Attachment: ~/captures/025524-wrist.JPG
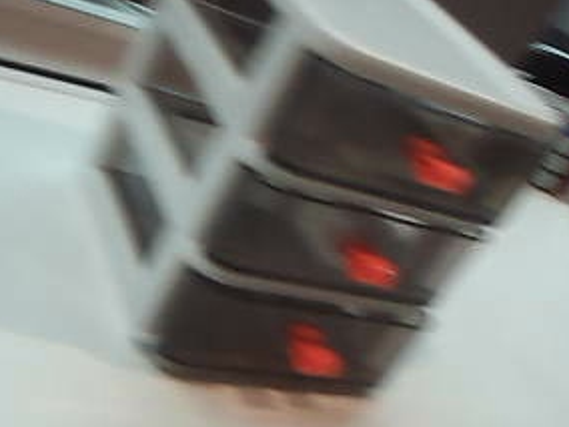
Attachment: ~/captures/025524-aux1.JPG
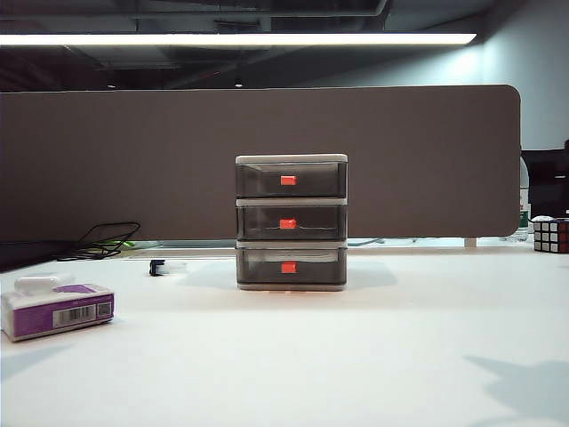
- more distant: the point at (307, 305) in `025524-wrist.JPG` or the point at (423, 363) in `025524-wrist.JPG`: the point at (423, 363) in `025524-wrist.JPG`
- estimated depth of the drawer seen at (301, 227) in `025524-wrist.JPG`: 36.8 cm
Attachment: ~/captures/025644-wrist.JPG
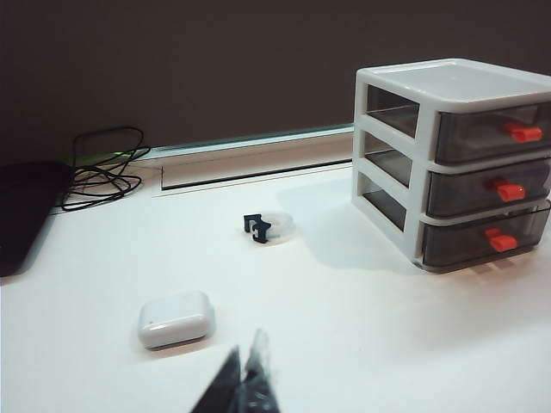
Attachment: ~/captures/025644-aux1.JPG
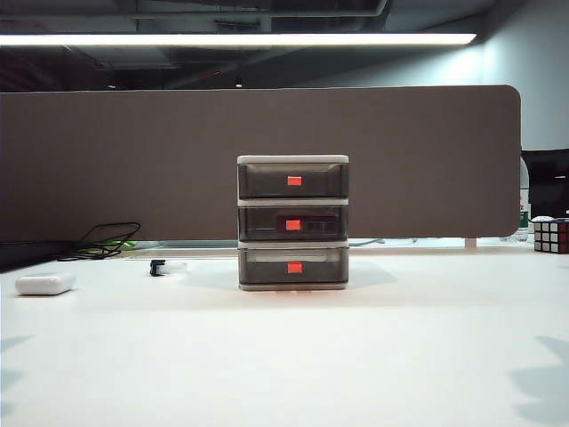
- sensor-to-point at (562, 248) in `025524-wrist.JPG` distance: 78.9 cm
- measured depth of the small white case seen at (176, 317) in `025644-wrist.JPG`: 30.4 cm
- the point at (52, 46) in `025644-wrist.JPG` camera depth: 58.1 cm
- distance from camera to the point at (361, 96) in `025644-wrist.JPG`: 42.2 cm
